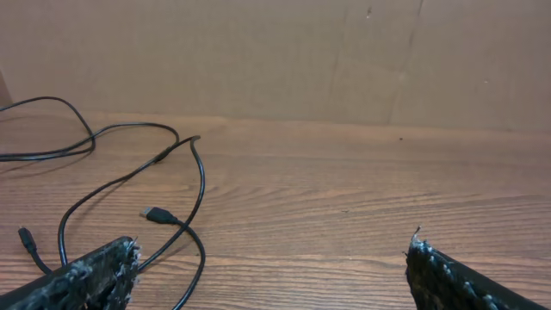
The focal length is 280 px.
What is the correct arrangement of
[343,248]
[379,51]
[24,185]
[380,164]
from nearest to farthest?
[343,248]
[24,185]
[380,164]
[379,51]

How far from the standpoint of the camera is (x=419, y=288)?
8.8cm

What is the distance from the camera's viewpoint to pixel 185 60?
0.558 m

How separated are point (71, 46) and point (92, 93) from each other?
0.309 ft

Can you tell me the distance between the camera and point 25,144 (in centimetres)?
45.8

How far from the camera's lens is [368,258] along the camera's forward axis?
1.007 feet

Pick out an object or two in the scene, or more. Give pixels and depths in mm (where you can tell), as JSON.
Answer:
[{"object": "strand", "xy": [202, 176]}, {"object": "USB plug", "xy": [155, 213], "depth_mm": 332}]

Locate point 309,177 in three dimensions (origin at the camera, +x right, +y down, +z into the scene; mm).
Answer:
(51, 34, 434)

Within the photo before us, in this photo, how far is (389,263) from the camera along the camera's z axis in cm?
30.3

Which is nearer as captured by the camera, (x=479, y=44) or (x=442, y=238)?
(x=442, y=238)

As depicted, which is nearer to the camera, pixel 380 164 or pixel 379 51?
pixel 380 164

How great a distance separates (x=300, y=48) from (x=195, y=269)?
450mm

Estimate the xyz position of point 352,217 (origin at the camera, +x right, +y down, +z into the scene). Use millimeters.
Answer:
(99, 80, 362)

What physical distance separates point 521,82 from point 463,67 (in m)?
0.146

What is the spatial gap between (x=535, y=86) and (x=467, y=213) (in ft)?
1.512

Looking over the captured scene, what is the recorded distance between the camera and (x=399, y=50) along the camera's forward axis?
570mm

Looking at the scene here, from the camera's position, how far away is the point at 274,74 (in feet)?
1.902

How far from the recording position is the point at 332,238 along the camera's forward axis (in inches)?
12.98
